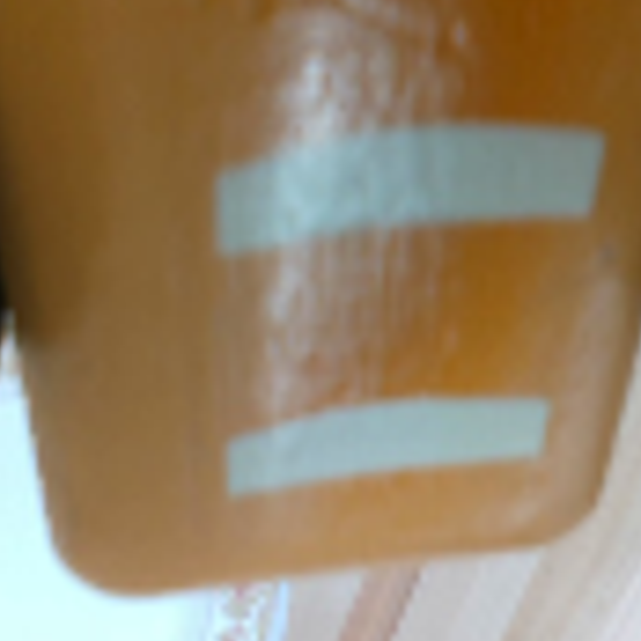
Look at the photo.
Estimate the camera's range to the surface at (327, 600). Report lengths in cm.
Depth: 52.6 centimetres.
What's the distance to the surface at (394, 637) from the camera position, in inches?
Close to 21.6 inches.
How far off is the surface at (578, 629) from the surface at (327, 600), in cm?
Roughly 16.1 centimetres.
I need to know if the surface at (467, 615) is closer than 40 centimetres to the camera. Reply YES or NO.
NO
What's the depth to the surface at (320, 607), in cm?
52.7 centimetres.
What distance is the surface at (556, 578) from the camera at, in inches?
21.6 inches.
